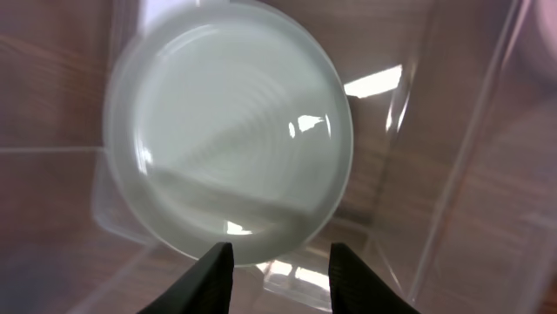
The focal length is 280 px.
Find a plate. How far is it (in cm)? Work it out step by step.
Pixel: (229, 122)
Edge pixels: (108, 160), (348, 108)
Apparent span = √((348 - 108)² + (160 - 108)²) = 246 px
Physical span ≈ 19.8 cm
Depth = focal length · physical span / apparent span = 280 · 19.8 / 246 = 22.5 cm
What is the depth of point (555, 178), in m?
0.179
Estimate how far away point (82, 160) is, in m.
0.267
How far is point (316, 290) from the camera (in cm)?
22.6
